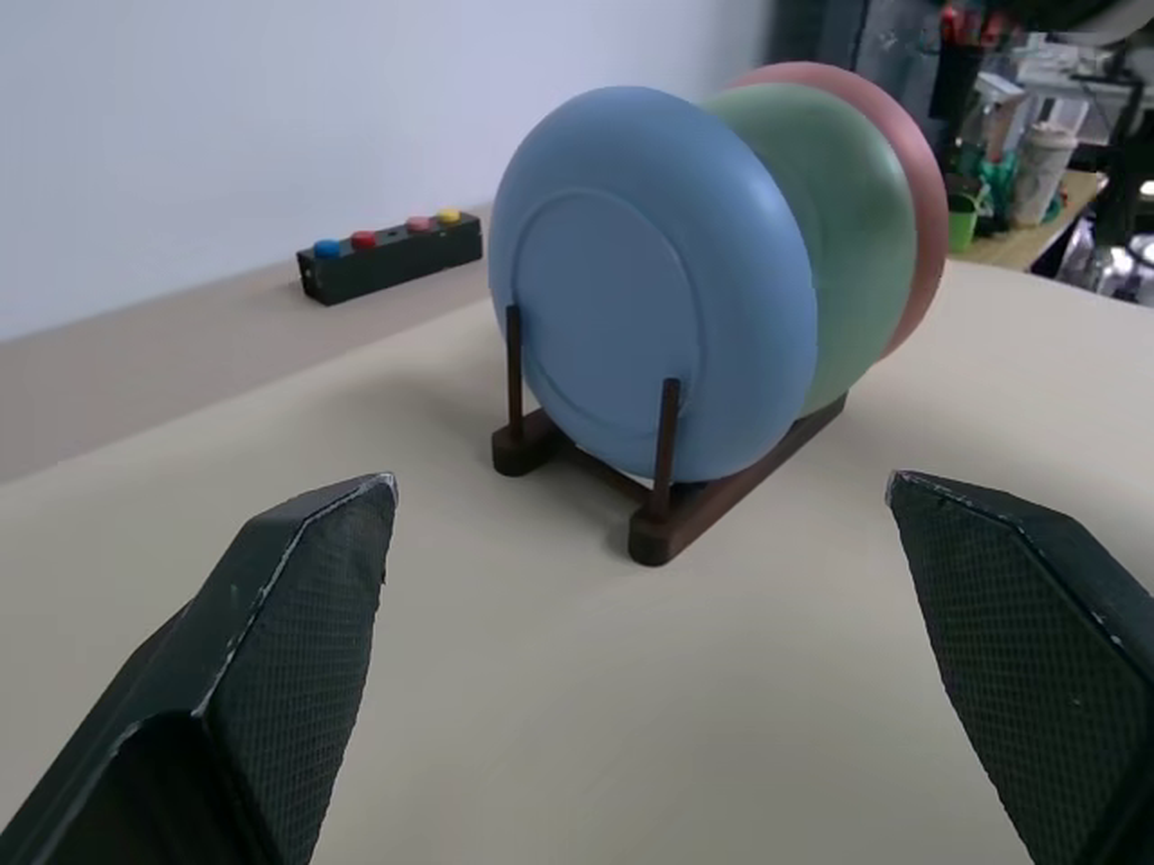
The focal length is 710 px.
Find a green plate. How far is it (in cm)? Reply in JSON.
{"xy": [839, 175], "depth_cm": 33.4}
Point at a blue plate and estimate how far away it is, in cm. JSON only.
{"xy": [646, 247], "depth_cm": 28.4}
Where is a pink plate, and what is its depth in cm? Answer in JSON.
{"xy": [868, 98], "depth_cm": 35.7}
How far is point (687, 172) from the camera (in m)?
0.27
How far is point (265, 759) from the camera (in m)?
0.06
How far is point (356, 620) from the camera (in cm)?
8.5
